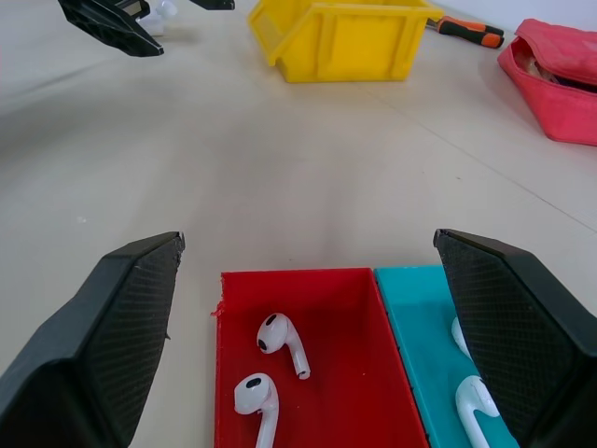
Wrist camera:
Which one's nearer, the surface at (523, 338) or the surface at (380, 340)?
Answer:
The surface at (523, 338).
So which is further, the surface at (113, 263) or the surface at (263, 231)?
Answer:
The surface at (263, 231).
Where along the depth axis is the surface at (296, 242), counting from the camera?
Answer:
9.2 inches.
